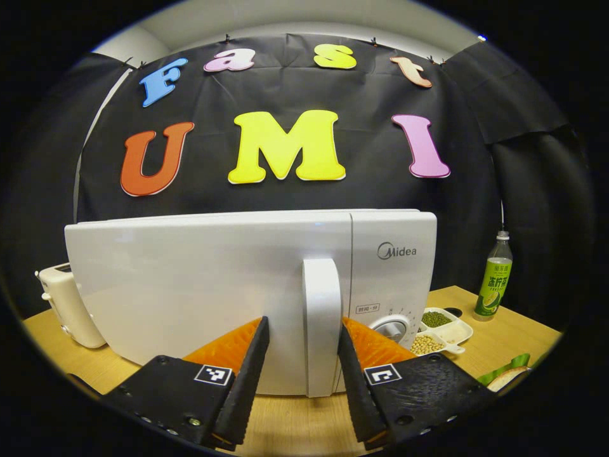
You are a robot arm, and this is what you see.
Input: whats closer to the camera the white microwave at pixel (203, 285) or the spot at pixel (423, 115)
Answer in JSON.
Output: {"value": "white microwave at pixel (203, 285)"}
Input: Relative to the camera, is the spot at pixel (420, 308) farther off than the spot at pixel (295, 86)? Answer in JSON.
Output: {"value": false}
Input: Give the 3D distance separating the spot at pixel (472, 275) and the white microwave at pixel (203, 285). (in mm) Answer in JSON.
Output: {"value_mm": 801}
